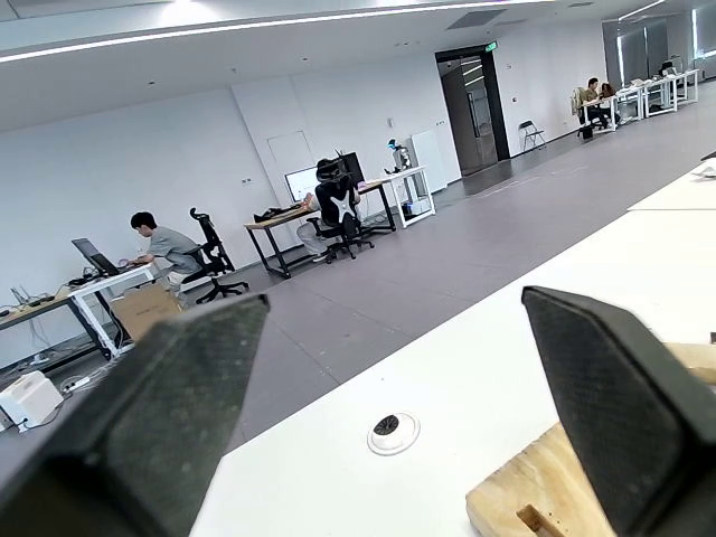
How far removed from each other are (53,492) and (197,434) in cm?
2.3

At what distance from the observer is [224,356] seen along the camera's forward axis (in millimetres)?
75

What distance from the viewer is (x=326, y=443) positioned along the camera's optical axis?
1.261ft

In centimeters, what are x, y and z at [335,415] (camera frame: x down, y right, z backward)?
(16.0, -4.5, -41.8)

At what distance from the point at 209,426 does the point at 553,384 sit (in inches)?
3.17

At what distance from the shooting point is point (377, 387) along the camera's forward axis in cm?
44.2

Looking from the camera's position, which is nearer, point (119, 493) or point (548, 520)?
point (119, 493)

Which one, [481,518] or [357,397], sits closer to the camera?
[481,518]

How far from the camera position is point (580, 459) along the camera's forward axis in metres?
0.075

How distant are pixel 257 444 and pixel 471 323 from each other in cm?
33.5

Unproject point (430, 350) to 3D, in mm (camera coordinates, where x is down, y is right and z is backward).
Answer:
(91, 83, -479)

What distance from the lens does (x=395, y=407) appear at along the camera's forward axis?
0.404 m

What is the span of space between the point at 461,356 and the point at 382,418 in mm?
137

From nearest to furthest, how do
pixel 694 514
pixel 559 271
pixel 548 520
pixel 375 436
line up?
pixel 694 514 < pixel 548 520 < pixel 375 436 < pixel 559 271

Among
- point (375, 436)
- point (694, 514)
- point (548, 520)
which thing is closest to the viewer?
point (694, 514)

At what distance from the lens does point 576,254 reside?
0.610 m

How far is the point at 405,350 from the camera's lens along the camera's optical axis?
0.493 meters

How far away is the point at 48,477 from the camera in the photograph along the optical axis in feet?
0.143

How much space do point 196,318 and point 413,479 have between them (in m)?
0.309

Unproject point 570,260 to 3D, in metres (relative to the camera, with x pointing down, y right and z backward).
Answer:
(-0.046, 0.347, -0.594)

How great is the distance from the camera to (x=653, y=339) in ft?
0.199

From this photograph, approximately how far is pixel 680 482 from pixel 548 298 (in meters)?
0.045
